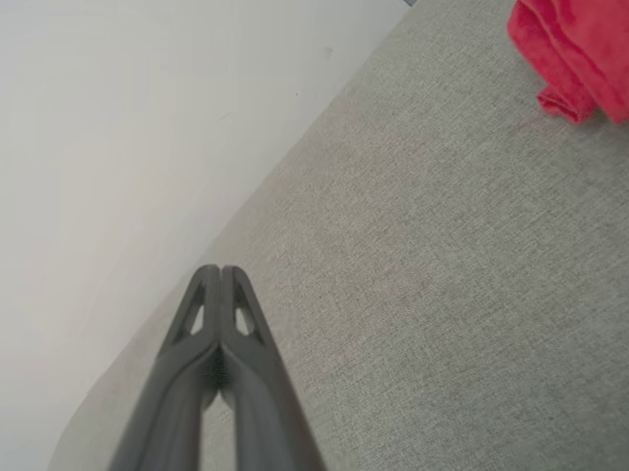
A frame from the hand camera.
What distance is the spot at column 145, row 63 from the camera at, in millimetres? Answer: 534 millimetres
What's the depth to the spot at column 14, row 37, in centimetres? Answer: 47 centimetres
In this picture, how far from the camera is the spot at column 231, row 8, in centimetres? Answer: 53 centimetres
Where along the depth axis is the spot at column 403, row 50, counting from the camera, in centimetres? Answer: 34 centimetres
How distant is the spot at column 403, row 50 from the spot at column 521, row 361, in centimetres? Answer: 24 centimetres
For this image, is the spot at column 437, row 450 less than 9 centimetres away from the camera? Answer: no
